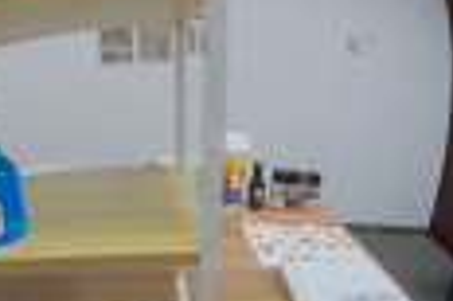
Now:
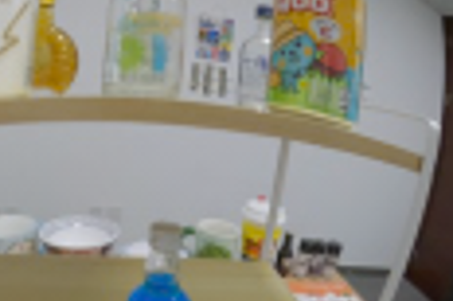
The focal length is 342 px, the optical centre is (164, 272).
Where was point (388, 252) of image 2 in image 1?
[409, 209]
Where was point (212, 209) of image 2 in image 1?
hidden
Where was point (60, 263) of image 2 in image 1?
out of view
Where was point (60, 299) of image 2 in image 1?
out of view
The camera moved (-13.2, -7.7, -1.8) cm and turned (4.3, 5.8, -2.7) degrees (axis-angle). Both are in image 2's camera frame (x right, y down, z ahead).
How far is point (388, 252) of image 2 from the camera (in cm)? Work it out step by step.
Match in image 1: (409, 209)
Lens distortion: too large to triangulate
Depth ≈ 241.1 cm
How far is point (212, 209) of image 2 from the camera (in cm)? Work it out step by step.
Match in image 1: hidden, so can't triangulate
Depth ≈ 210.5 cm
